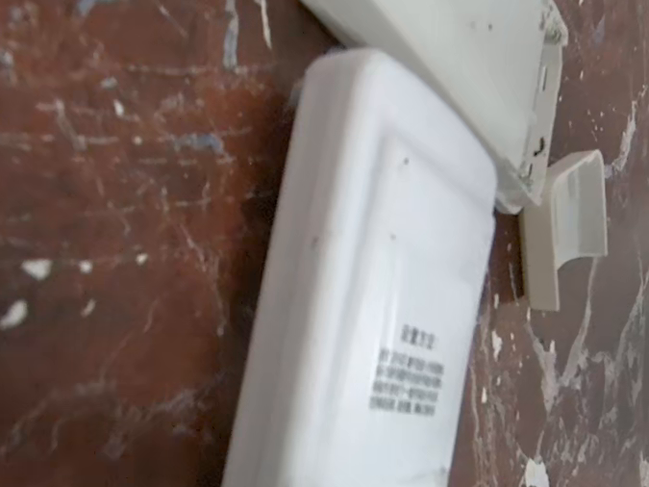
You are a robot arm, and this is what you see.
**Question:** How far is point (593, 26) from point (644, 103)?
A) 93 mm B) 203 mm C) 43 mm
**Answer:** A)

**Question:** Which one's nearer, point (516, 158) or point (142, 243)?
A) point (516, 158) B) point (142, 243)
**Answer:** B)

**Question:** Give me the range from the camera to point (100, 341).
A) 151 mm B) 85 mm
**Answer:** B)

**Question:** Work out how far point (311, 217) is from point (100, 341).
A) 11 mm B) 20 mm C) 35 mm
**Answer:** C)

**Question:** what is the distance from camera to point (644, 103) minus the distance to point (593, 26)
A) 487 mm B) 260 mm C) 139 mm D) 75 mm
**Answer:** D)

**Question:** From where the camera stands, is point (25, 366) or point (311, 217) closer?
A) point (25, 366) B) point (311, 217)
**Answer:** A)

